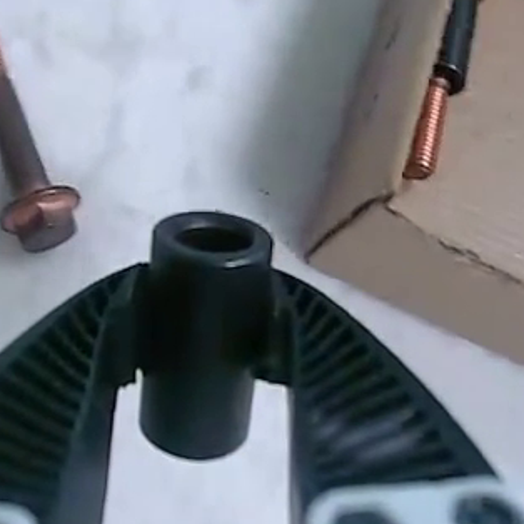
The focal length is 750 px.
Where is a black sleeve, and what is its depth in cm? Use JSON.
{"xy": [202, 347], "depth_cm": 11.7}
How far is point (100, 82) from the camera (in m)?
0.213
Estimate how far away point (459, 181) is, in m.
0.227
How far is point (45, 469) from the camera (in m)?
0.084
